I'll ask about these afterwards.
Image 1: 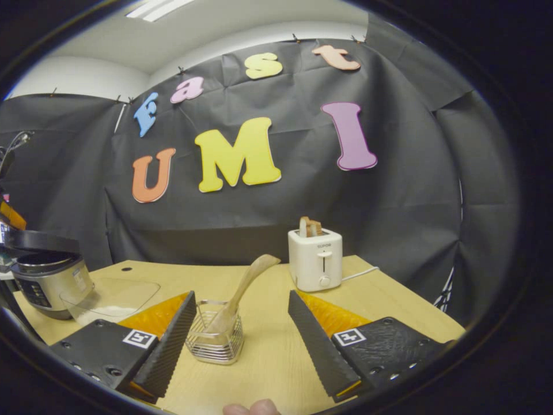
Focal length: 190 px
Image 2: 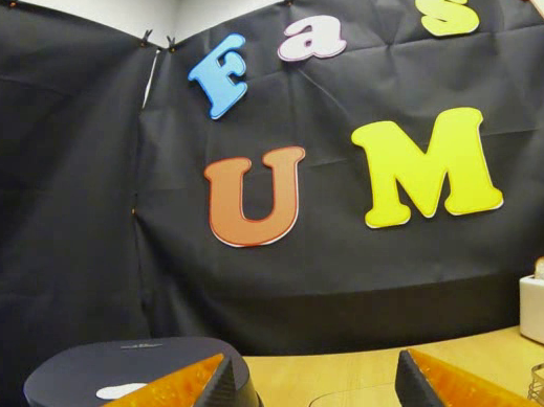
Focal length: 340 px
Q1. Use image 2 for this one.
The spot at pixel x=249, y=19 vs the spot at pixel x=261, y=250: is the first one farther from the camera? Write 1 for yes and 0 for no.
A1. 1

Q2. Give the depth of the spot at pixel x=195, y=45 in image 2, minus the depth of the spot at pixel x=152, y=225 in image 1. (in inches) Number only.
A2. 13.1

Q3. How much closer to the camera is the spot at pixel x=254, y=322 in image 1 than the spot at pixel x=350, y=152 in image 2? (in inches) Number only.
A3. 18.2

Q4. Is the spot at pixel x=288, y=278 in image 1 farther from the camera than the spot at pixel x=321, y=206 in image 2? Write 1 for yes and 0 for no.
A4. 0

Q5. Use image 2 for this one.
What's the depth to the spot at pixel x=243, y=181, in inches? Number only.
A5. 35.5

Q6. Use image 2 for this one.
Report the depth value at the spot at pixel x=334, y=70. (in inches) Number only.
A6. 32.4

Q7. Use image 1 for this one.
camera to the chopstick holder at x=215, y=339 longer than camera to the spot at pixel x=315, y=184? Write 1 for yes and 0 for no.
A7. 0

